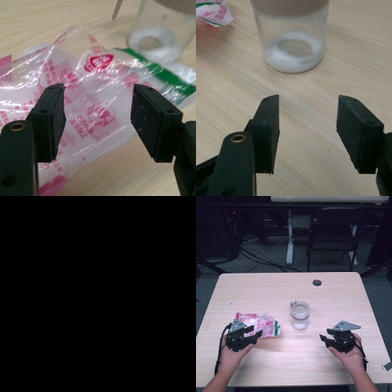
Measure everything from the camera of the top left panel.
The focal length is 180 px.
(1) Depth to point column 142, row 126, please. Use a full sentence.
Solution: The range from the camera to point column 142, row 126 is 9.5 centimetres.
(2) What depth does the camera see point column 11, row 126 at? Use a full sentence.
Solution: Point column 11, row 126 sits 6.9 centimetres from the camera.
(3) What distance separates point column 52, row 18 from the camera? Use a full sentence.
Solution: Relative to the camera, point column 52, row 18 sits at a depth of 27.7 centimetres.
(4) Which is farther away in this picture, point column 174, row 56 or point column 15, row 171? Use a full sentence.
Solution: Between point column 174, row 56 and point column 15, row 171, the more distant from the lens is point column 174, row 56.
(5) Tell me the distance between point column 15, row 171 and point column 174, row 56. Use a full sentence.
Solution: The distance separating point column 15, row 171 and point column 174, row 56 is roughly 24.8 centimetres.
